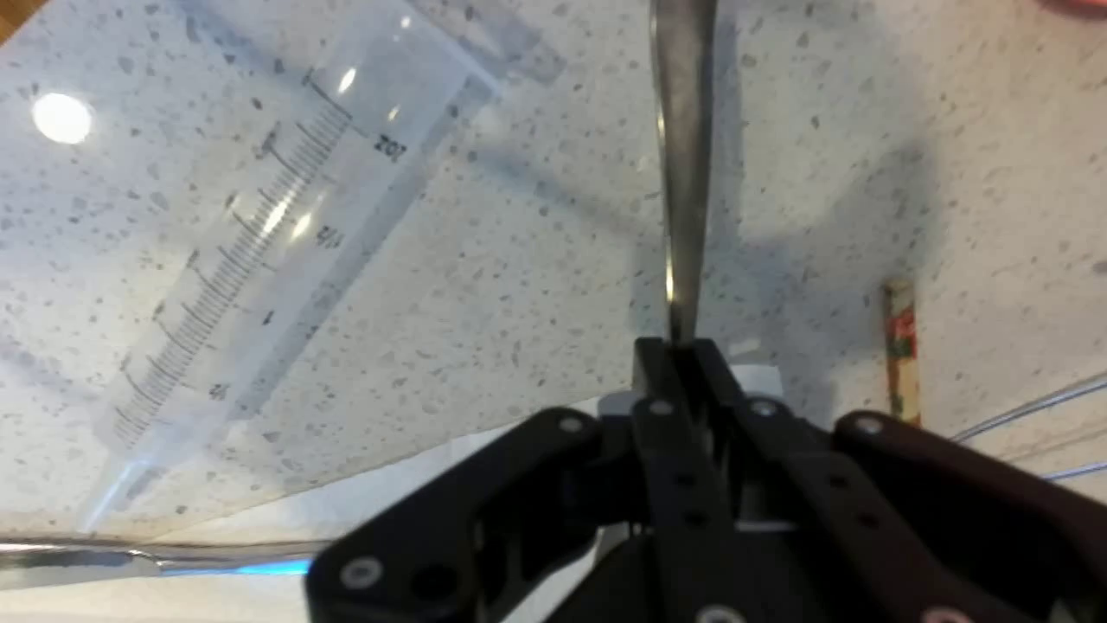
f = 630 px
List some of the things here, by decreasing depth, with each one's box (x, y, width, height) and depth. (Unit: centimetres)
- silver metal utensil: [0, 537, 330, 53], 19.9 cm
- silver metal utensil: [650, 0, 67, 344], 14.3 cm

